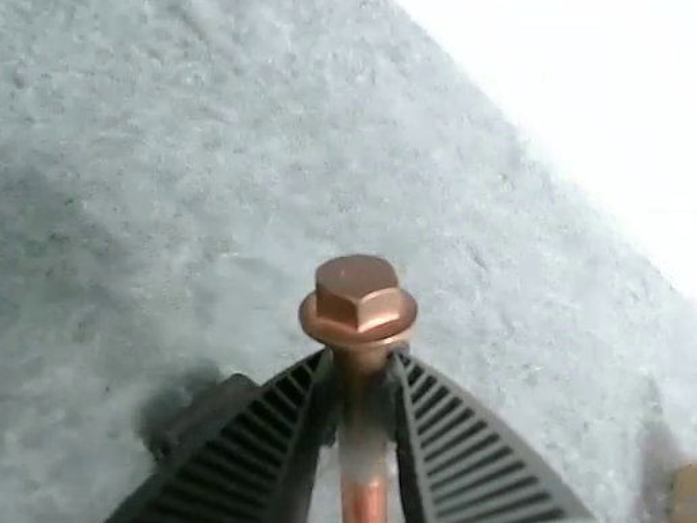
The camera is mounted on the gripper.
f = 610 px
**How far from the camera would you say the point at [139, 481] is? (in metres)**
around 0.165 m

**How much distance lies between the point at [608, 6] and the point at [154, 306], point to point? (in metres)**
around 0.338 m

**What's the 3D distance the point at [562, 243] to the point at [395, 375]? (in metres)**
around 0.325 m

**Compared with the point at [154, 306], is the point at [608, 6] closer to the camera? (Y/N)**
N

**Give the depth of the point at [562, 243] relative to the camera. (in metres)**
around 0.408 m

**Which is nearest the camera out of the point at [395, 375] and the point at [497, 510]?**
the point at [497, 510]

